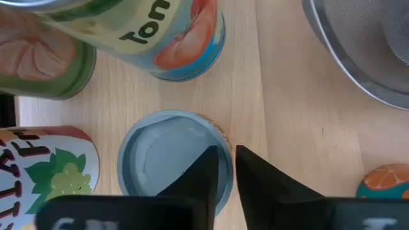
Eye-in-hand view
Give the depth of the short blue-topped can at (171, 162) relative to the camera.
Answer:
0.127 meters from the camera.
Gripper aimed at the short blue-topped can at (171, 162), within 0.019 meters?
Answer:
No
